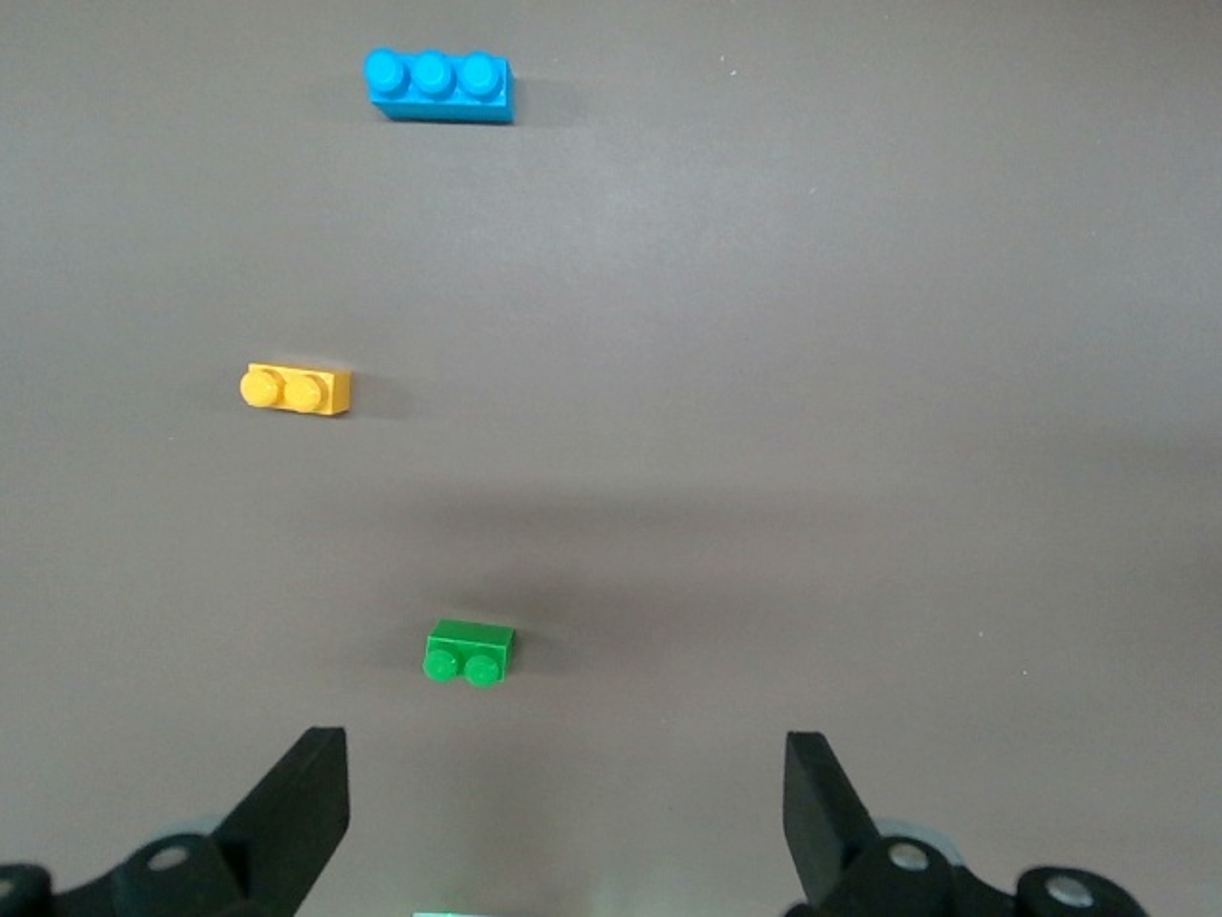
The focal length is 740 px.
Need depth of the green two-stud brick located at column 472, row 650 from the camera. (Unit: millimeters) ~579 millimeters.
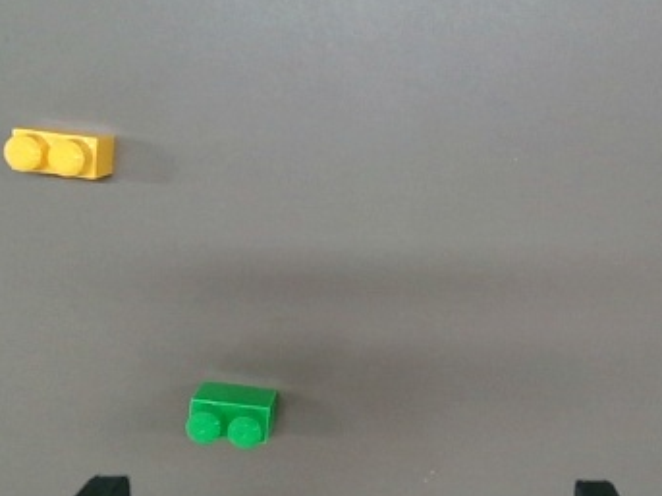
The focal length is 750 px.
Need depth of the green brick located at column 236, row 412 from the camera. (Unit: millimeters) ~588 millimeters.
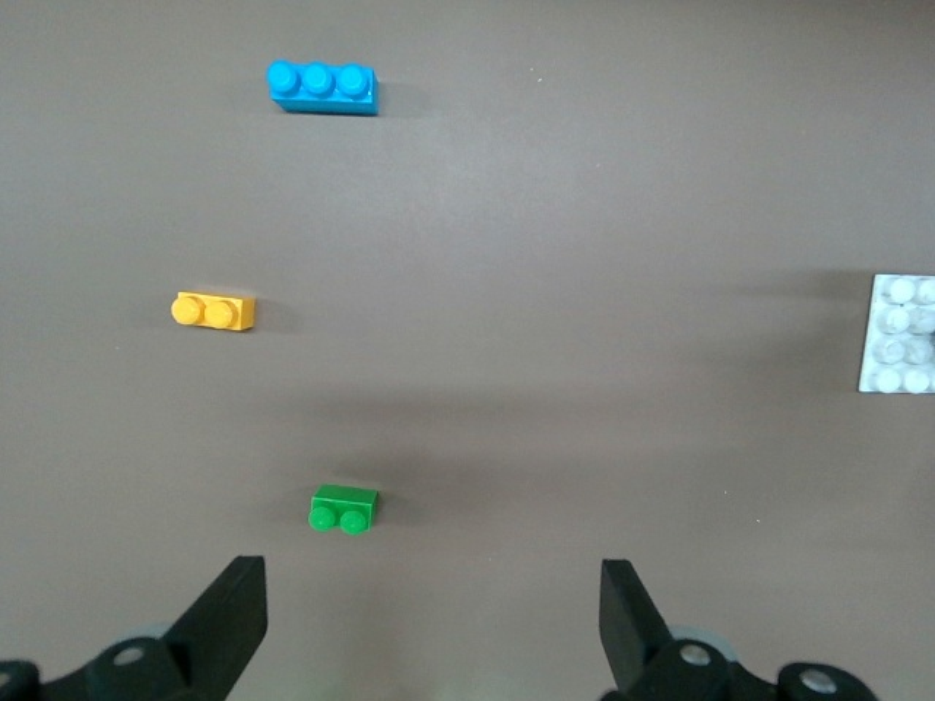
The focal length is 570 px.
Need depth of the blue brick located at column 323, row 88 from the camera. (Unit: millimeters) ~513 millimeters.
